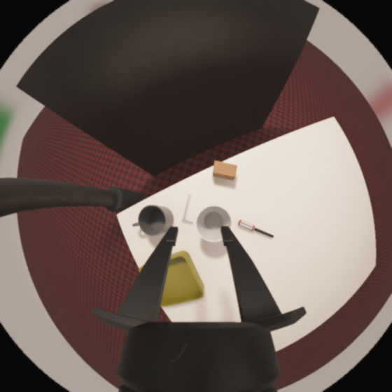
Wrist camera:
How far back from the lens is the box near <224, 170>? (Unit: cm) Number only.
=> 39.2
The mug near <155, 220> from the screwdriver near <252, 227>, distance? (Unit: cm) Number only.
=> 29.7
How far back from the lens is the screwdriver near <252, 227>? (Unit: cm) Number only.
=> 39.3
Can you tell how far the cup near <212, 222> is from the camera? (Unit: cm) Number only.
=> 42.2
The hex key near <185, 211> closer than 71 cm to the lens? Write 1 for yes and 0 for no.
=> 1
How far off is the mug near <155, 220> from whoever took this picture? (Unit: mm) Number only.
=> 440
